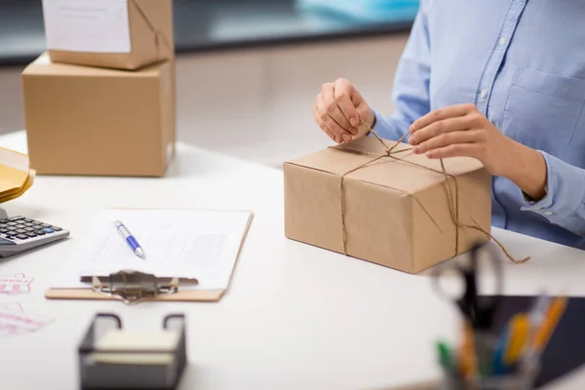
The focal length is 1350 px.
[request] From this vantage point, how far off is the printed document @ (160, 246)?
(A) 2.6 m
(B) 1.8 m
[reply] (B)
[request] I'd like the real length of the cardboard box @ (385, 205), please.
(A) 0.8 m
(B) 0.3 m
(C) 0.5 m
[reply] (B)
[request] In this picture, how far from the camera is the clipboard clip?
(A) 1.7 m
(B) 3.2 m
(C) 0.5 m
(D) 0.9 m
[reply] (A)
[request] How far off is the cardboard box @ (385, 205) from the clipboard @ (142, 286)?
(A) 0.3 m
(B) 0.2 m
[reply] (A)
